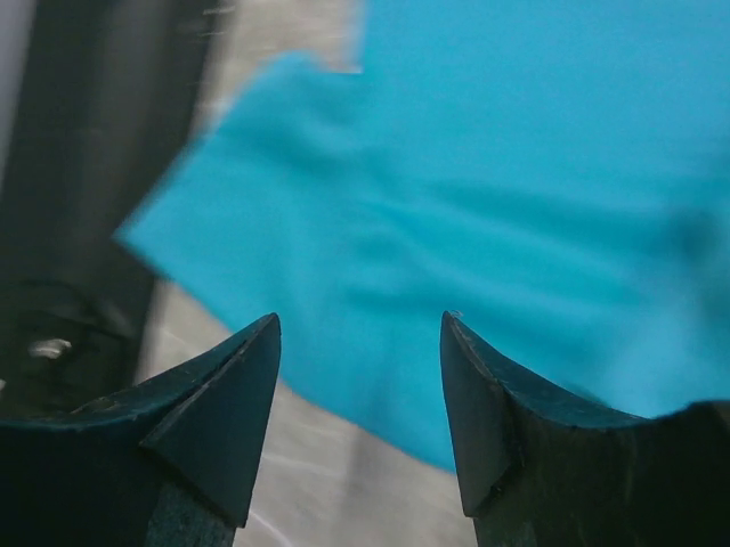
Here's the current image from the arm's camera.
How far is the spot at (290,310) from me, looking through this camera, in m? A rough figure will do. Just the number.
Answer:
0.25
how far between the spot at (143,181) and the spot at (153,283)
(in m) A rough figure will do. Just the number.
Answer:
0.06
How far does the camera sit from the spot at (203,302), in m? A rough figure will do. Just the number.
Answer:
0.26
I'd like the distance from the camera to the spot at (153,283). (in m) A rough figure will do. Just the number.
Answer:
0.26
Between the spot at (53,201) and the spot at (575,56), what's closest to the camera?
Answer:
spot at (575,56)
